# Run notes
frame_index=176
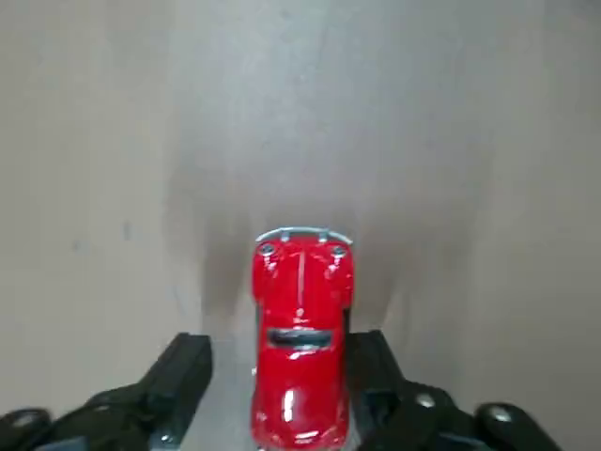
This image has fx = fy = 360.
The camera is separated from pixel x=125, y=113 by 6.8 inches.
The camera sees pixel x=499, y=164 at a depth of 6.6 inches.
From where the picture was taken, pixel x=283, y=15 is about 6.5 inches away.
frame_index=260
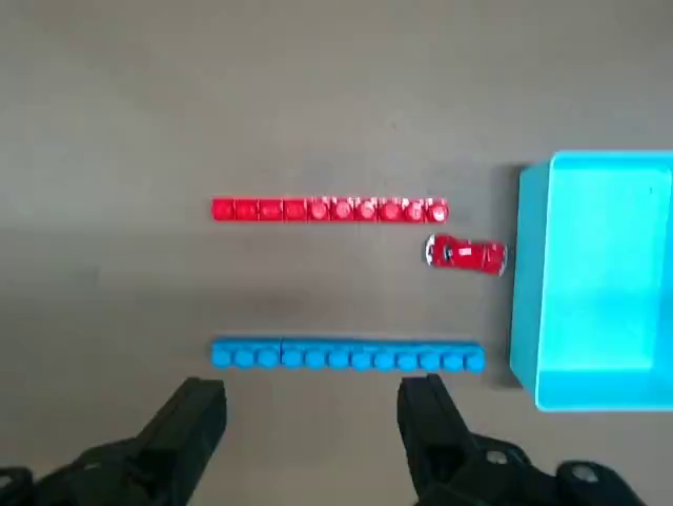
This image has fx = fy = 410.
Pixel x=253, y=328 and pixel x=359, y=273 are 4.2 inches apart.
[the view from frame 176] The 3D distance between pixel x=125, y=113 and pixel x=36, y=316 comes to 4.5 inches.
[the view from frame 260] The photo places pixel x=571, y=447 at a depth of 15.0 inches.
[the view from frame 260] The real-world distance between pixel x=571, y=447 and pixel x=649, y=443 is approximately 2.9 inches.
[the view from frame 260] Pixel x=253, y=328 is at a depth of 14.3 inches.
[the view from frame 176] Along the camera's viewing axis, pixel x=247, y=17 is 6.5 inches out.
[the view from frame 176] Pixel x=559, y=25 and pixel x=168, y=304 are 8.8 inches apart.
